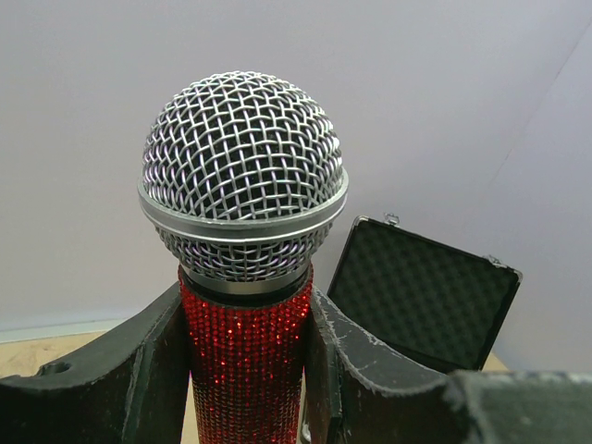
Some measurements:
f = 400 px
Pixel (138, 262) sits 24 inches from the camera.
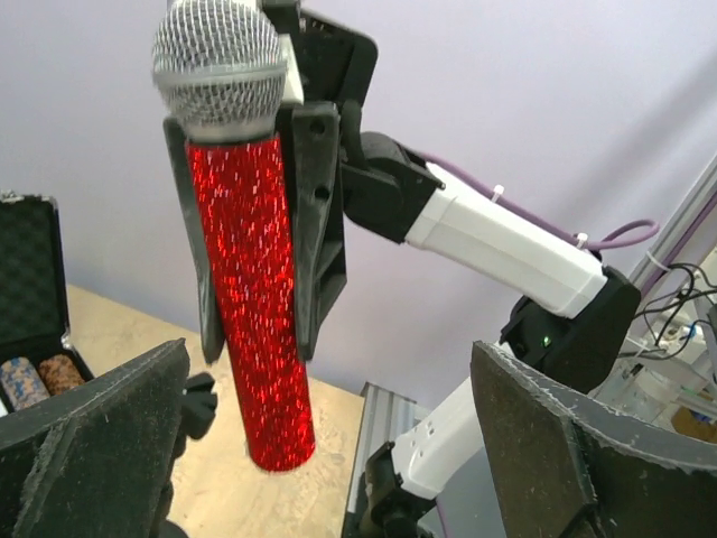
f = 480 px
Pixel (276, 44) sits 7 inches from the camera.
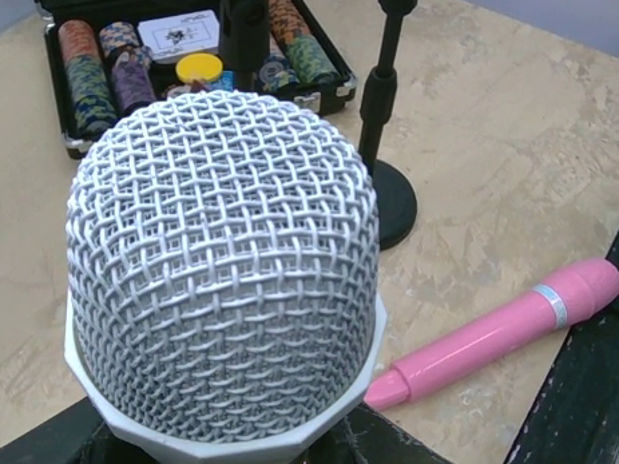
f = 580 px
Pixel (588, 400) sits 17 inches from the camera.
